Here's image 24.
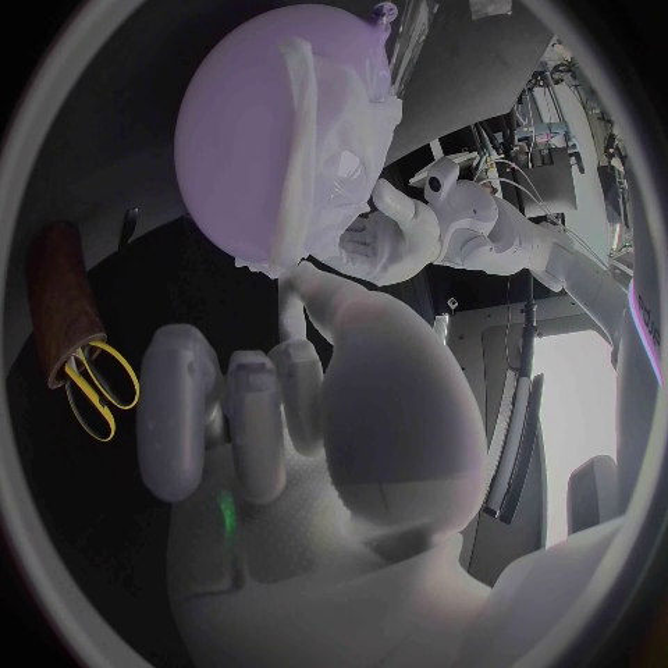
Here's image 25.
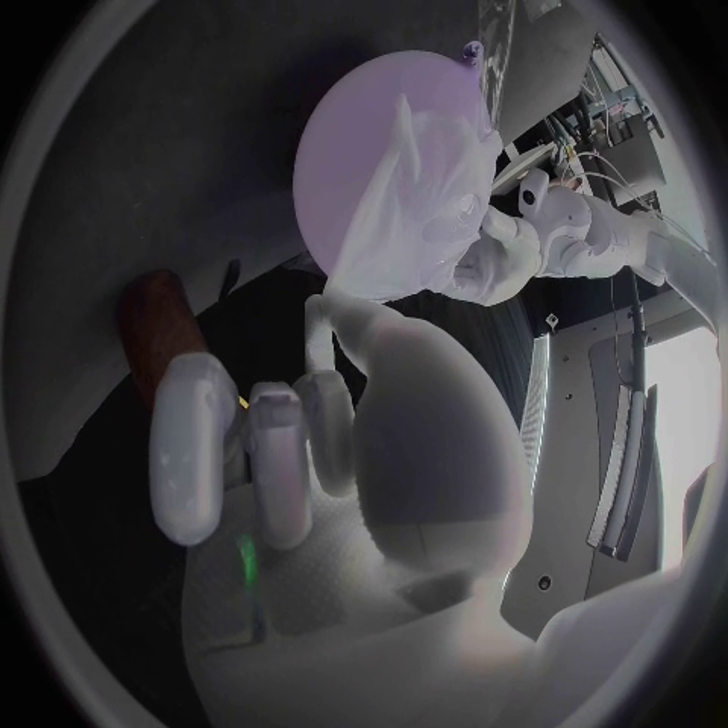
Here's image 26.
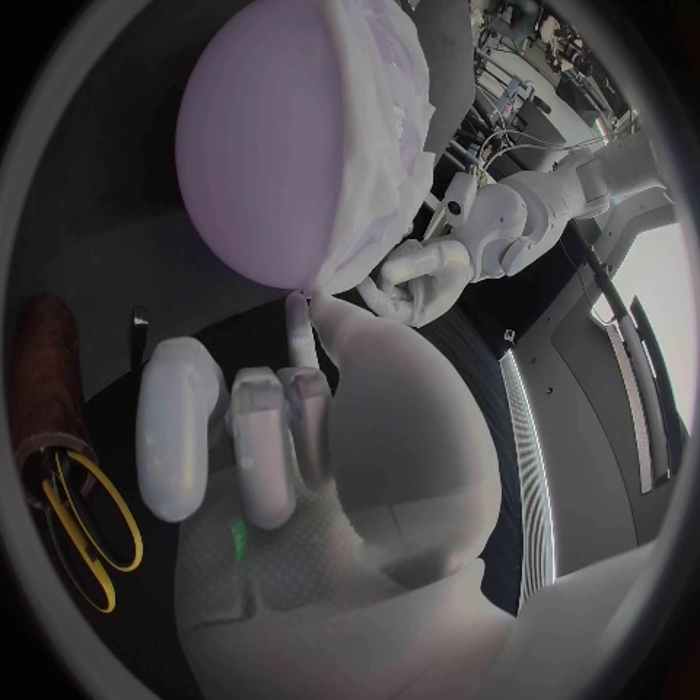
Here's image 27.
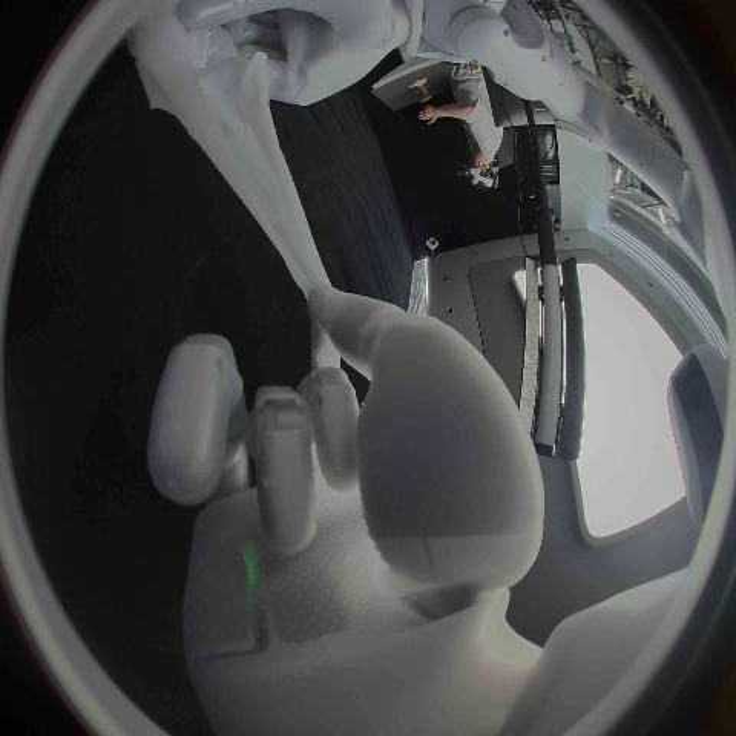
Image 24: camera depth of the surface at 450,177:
0.19 metres.
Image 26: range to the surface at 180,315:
0.18 metres.
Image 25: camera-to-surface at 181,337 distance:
0.14 metres.
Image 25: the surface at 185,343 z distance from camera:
0.14 metres.
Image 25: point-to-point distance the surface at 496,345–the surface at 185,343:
1.69 metres.
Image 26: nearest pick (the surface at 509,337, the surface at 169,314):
The surface at 169,314.
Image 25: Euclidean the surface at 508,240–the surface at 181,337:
0.35 metres.
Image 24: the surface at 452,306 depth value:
2.40 metres.
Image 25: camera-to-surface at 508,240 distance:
0.19 metres.
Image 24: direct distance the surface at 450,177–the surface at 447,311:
2.82 metres.
